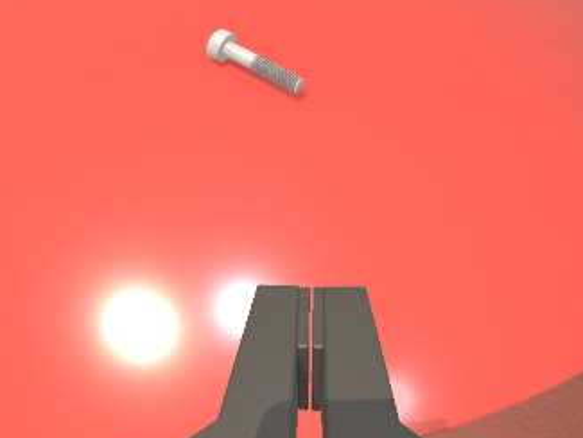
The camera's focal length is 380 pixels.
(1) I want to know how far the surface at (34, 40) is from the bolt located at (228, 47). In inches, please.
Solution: Around 7.3 inches
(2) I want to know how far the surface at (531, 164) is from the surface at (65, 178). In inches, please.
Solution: Around 13.6 inches
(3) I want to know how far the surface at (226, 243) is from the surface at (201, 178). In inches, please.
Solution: Around 1.7 inches
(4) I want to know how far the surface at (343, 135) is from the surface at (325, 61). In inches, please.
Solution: Around 2.9 inches
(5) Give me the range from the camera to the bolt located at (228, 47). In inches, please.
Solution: Around 9.9 inches
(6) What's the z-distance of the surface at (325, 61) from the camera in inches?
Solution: Around 11.0 inches
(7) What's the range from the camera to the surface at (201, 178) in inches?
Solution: Around 8.8 inches
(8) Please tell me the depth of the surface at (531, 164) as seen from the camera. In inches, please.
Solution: Around 10.5 inches
